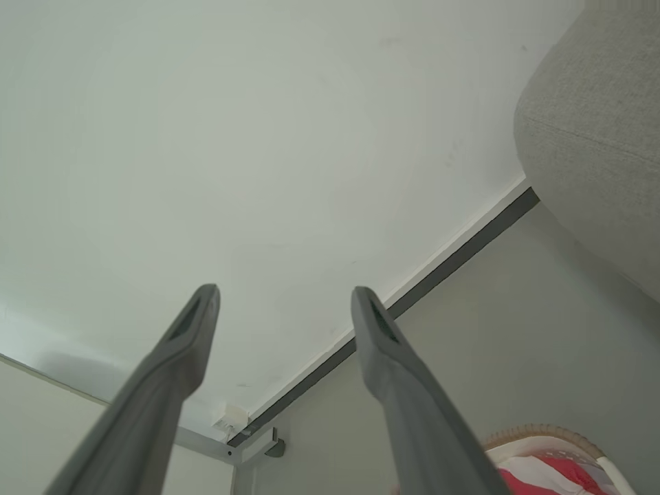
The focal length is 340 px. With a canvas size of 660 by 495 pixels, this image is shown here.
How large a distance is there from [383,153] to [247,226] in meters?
0.31

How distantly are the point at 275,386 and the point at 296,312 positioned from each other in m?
0.30

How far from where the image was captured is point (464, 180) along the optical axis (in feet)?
2.28

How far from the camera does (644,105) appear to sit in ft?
0.83

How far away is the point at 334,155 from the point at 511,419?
1.750ft

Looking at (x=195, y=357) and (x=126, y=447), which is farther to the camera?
(x=195, y=357)

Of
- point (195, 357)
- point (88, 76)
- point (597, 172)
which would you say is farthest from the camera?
point (88, 76)

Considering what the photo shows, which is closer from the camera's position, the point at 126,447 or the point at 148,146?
the point at 126,447

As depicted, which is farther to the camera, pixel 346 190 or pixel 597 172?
pixel 346 190

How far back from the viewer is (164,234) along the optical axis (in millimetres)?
705

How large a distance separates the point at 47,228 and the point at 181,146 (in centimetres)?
38.3

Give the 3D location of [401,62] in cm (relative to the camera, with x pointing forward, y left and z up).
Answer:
(58.4, -11.4, 30.2)

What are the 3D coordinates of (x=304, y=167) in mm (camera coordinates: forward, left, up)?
(657, 51, 154)

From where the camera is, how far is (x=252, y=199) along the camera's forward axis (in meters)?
0.68

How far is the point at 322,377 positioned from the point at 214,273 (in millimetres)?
450

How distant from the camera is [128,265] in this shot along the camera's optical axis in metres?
0.74

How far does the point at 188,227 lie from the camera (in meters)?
0.70

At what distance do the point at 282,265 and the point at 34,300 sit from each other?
0.67 metres

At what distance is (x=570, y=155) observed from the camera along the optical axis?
1.061 feet

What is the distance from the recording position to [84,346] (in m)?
0.86

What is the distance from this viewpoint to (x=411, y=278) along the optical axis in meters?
0.80

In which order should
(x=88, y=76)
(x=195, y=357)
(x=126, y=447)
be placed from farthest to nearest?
(x=88, y=76), (x=195, y=357), (x=126, y=447)

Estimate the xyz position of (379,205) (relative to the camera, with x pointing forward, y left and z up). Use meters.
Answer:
(0.708, -0.097, 0.085)
